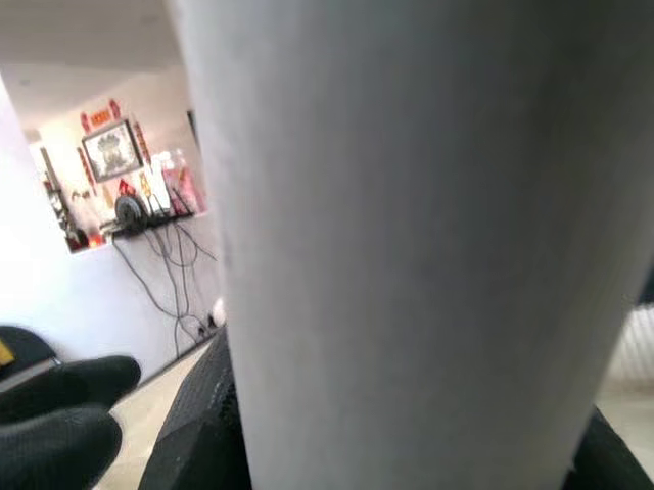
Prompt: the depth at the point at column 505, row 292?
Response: Approximately 0.048 m.

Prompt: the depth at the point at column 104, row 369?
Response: Approximately 0.200 m.

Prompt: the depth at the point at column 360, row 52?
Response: Approximately 0.042 m.

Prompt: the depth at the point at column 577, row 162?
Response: Approximately 0.044 m.

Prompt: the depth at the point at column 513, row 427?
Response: Approximately 0.058 m.

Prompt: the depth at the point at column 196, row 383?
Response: Approximately 0.068 m.

